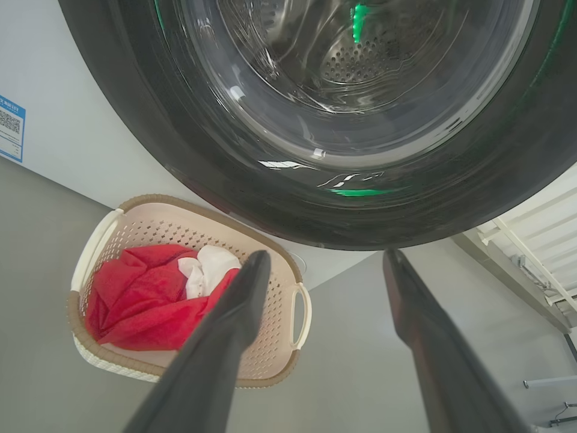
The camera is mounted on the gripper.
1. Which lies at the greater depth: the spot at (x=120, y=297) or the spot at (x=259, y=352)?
the spot at (x=259, y=352)
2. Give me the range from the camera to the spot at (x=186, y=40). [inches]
about 12.5 in
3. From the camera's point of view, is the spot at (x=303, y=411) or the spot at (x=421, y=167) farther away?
the spot at (x=303, y=411)
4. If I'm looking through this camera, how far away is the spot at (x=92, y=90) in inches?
about 14.4 in
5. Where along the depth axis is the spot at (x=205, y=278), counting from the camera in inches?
about 17.4 in
